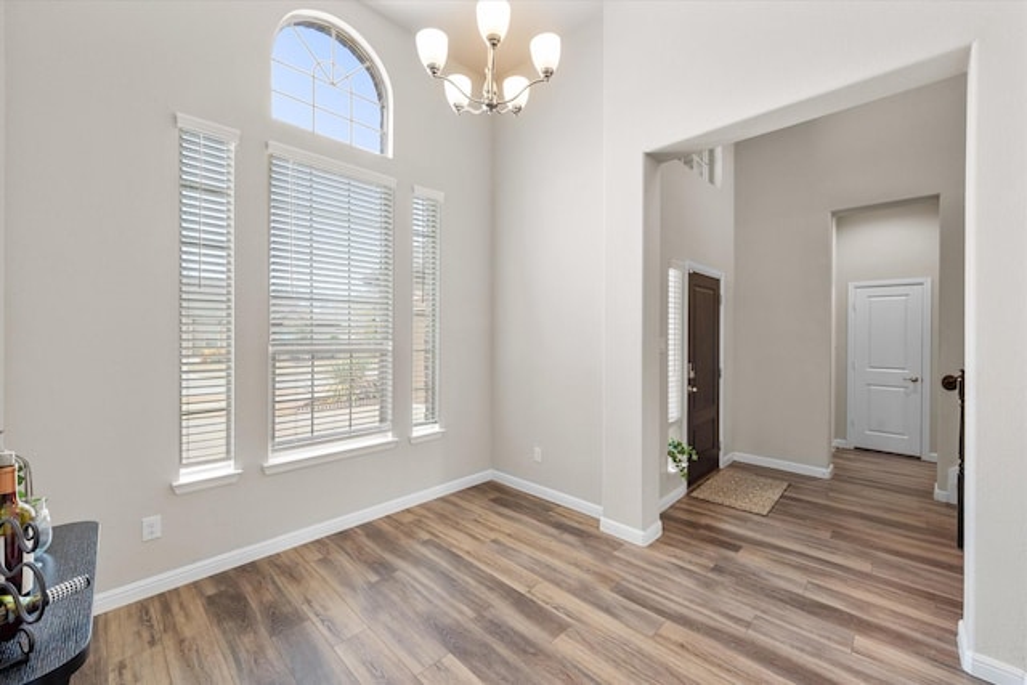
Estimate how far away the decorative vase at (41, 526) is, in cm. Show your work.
Edge pixels: (38, 497), (45, 552)
Actual size ~ 17.3 cm
Size in the image = sqrt((45 - 38)**2 + (552 - 497)**2) = 55 px
Focal length ~ 450 px
Depth = focal length * actual size / size in the image = 450 * 17.3 / 55 = 141.5 cm
